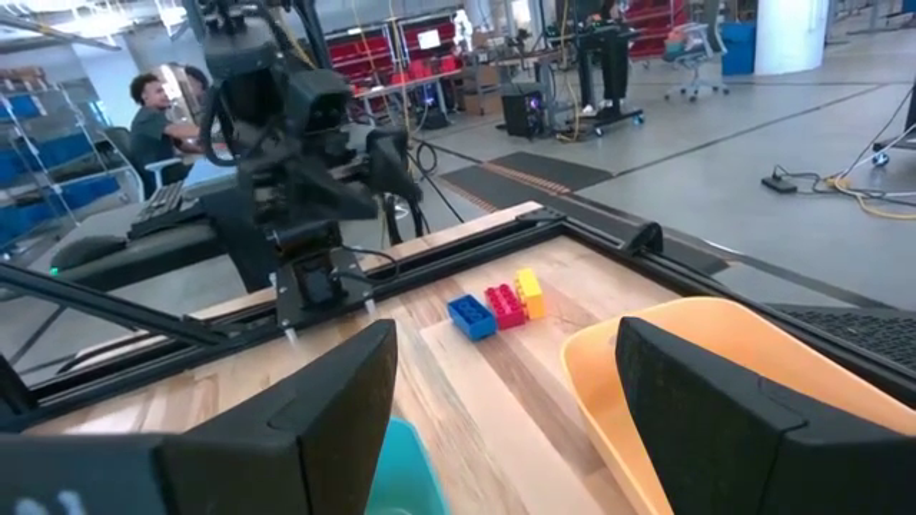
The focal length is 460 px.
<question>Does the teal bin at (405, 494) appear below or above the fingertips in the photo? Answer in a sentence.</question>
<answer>In the photo, the teal bin at (405, 494) is below the fingertips.</answer>
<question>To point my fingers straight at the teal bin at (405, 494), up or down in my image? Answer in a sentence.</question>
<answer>I'd say down.</answer>
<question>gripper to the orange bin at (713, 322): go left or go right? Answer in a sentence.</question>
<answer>Pretty sure it's right.</answer>
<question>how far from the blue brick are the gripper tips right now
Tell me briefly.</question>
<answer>approx 415 millimetres</answer>
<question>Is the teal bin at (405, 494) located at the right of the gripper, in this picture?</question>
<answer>Nope.</answer>
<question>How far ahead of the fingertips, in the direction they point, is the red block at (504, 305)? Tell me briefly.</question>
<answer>378 millimetres forward.</answer>
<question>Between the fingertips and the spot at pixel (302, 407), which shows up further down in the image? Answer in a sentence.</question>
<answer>In the image, the spot at pixel (302, 407) appears further down.</answer>
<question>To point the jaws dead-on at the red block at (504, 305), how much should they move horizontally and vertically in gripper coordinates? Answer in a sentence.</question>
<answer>In the end effector's frame, pointing the fingers straight at the red block at (504, 305) calls for a shift of 34 millimetres right and 180 millimetres down.</answer>
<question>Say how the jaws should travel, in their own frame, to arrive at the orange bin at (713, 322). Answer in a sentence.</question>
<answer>The gripper should go 182 millimetres right, 117 millimetres down and 220 millimetres forward.</answer>
